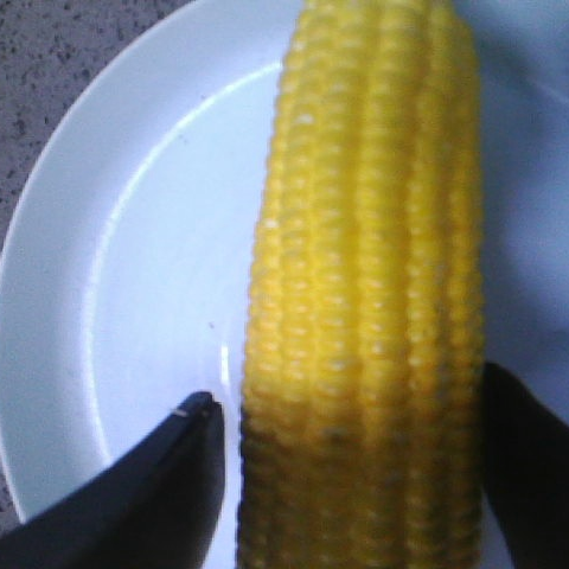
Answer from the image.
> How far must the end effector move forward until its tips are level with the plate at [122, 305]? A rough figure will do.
0.05 meters
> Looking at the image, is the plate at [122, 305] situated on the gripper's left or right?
Left
